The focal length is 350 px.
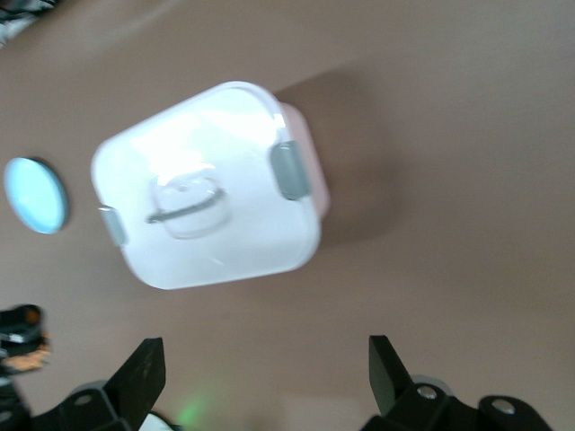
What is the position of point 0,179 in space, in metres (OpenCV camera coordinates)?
(-0.749, -0.098, 0.892)

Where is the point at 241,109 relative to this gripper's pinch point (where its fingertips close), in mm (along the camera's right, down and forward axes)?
(-45, -183, 237)

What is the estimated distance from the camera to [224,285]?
0.694m

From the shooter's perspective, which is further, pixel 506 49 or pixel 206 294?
pixel 206 294

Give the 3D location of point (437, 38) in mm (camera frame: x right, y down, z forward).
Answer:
(185, -225, 433)

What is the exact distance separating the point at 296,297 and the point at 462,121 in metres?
0.389

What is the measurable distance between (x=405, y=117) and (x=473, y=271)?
24.1 cm

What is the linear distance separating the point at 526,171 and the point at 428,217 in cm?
13.3

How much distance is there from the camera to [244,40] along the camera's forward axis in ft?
1.742

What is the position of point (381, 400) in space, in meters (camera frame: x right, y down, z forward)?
(0.035, 0.070, 0.131)

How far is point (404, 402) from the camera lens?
0.101m

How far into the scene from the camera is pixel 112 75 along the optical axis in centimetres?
65.1

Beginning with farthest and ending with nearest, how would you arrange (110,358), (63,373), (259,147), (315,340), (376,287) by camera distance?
1. (63,373)
2. (110,358)
3. (315,340)
4. (376,287)
5. (259,147)

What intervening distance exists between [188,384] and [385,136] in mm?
731

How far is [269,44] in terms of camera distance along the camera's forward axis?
0.518 metres

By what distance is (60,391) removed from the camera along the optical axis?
1109 millimetres

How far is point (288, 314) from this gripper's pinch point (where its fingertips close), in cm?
50.2

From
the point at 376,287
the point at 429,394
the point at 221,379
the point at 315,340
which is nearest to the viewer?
the point at 429,394

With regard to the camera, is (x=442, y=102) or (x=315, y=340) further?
(x=315, y=340)

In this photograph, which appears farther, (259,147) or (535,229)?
(535,229)

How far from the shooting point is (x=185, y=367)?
82.0 centimetres

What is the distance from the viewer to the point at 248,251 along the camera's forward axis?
461 mm

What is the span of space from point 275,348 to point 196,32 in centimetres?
58.8

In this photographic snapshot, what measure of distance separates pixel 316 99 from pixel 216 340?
54.0 centimetres

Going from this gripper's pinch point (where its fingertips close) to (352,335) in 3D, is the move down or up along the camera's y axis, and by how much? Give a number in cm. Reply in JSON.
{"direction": "down", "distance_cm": 14.8}

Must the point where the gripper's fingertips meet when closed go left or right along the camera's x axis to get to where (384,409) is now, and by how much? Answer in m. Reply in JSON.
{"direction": "right", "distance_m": 0.045}

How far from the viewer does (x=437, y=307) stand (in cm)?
53.3
